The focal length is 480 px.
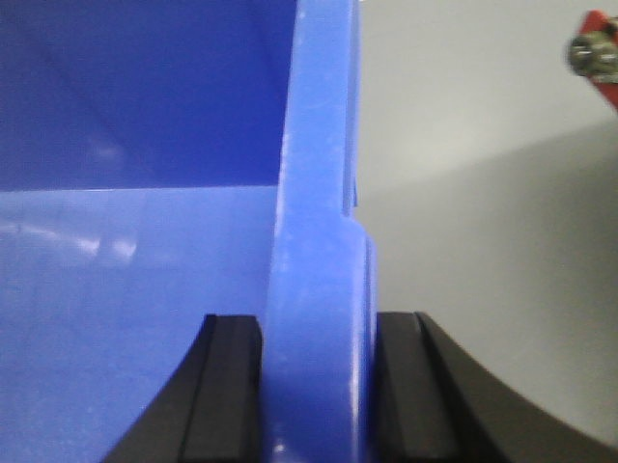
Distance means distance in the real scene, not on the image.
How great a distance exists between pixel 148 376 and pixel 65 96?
0.15m

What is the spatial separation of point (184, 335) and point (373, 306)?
19.2 centimetres

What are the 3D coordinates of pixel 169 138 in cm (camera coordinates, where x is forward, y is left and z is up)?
(26.8, 7.7, 4.4)

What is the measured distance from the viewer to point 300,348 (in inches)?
3.77

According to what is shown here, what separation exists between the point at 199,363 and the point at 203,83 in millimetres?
164

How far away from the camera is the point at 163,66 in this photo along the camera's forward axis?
218 mm

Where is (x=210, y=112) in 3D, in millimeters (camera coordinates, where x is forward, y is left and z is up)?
(248, 51, 54)

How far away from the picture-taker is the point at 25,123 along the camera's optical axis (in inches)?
10.19

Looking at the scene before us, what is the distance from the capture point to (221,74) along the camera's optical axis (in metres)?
0.22

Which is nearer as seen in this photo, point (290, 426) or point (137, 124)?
point (290, 426)

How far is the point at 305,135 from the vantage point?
0.12 metres

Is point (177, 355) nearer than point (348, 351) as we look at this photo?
No

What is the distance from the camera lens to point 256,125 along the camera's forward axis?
255 mm

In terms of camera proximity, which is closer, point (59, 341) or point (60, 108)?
point (60, 108)

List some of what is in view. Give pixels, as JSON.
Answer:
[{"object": "conveyor", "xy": [599, 53]}]

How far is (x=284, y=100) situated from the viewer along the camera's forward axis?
236 mm

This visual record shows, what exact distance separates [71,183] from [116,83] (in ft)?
0.39

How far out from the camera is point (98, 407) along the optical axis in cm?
26.0
